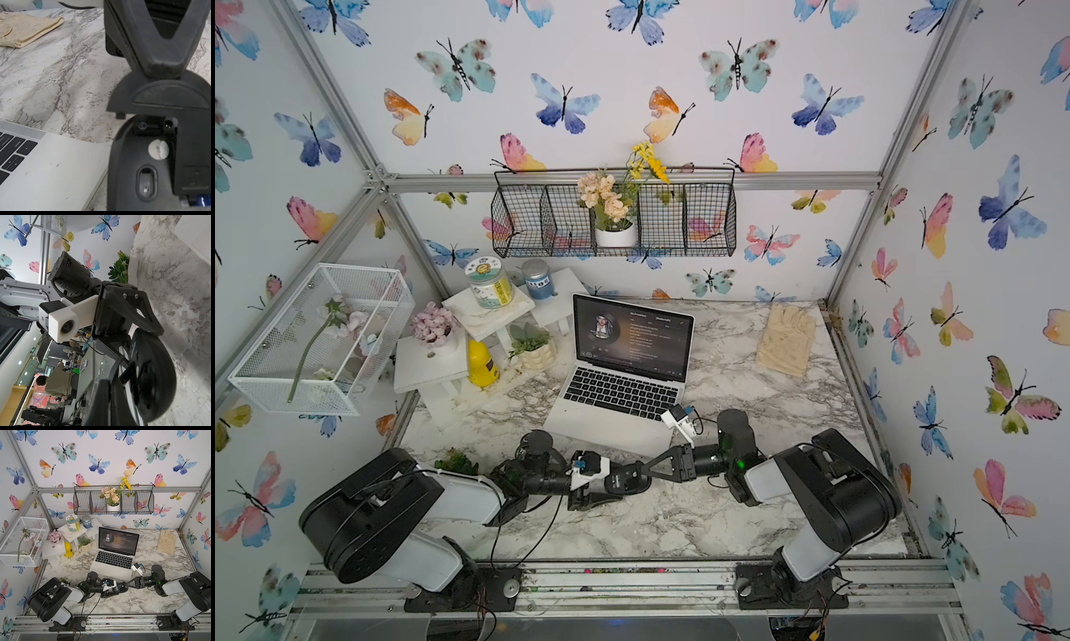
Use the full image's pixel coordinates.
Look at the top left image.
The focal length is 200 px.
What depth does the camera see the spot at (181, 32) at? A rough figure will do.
3 in
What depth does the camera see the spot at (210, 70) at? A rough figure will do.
11 in
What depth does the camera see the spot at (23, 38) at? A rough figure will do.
20 in
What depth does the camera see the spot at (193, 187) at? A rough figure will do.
3 in
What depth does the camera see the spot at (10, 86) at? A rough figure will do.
15 in
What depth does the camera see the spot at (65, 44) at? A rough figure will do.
18 in
